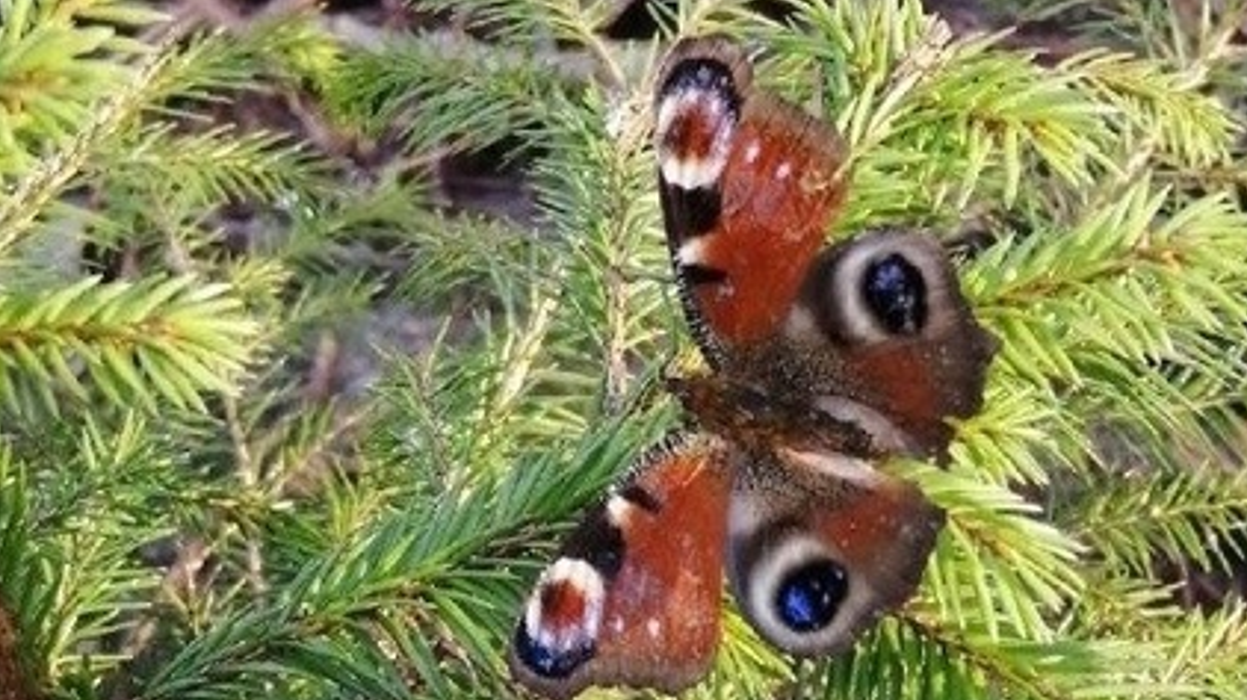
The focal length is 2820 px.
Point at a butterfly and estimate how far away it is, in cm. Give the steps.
Position in the image: (763, 412)
Edges: (681, 689), (828, 128)
Size in the image = sqrt((828 - 681)^2 + (689 - 128)^2) = 580 px
Actual size ≈ 4.8 cm
Distance = focal length * actual size / size in the image = 2820 * 4.8 / 580 = 23.3 cm
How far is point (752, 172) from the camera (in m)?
0.24
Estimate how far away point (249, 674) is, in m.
0.23
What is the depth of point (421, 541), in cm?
22.8
